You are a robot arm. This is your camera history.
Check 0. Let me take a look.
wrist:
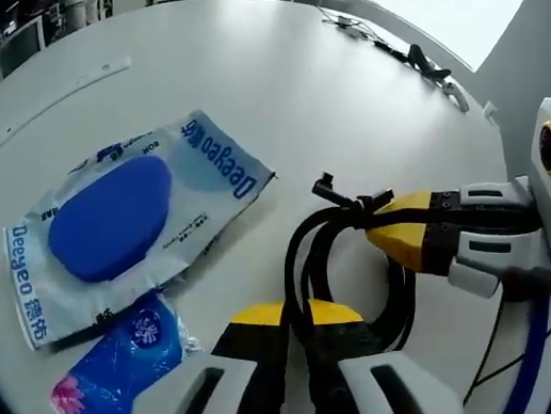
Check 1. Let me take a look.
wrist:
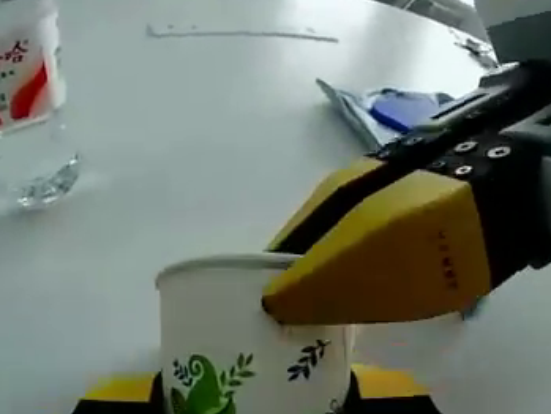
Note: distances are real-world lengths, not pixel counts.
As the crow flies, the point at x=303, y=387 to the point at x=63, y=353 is 110 mm.
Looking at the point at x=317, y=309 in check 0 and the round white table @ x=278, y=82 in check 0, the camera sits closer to the point at x=317, y=309 in check 0.
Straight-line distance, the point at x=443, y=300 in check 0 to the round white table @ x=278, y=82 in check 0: 308 mm.
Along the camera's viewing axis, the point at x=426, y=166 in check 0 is 246 mm out.
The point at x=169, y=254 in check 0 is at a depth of 118 mm.
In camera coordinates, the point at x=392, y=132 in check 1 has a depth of 294 mm.
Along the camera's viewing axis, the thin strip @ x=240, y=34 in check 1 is 428 mm out.
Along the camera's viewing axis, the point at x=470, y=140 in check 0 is 382 mm out.
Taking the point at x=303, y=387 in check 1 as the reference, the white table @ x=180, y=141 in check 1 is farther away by 155 mm.
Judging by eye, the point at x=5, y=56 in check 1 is 97 mm from the camera.
